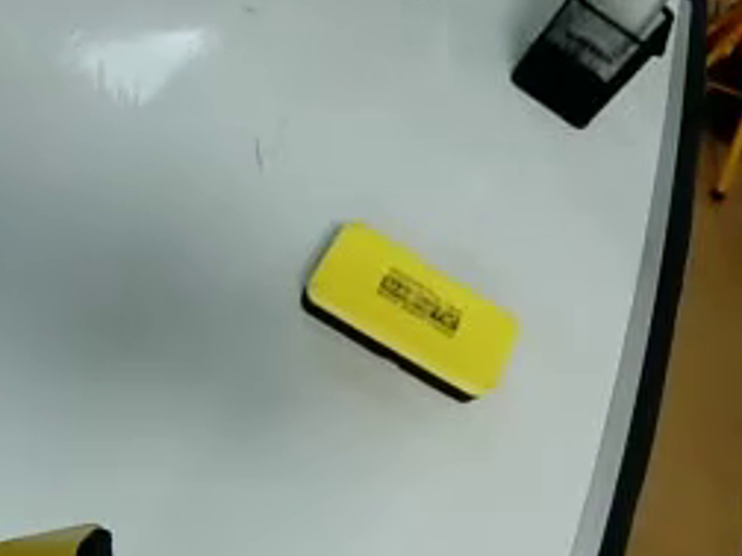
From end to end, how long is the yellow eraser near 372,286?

10.9 cm

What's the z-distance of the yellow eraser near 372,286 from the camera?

31.0 cm

